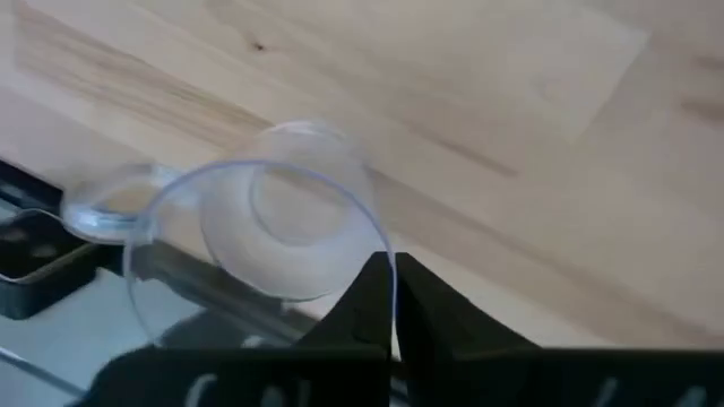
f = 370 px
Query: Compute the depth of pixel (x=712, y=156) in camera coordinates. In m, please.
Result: around 0.140 m
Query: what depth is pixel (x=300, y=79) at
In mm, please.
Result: around 164 mm
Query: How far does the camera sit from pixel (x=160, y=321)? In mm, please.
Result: around 217 mm
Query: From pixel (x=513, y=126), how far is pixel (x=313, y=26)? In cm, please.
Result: around 9.3 cm
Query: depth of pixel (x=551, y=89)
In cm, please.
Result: around 14.4 cm
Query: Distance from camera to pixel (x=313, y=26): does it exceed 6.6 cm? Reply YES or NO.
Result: YES
